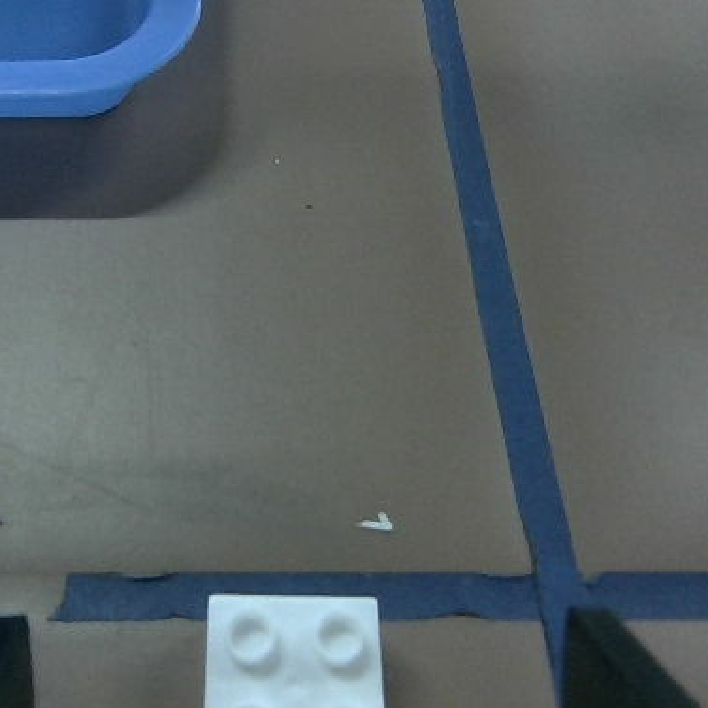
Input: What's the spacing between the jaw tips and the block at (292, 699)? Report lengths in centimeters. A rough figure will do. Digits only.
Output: 1
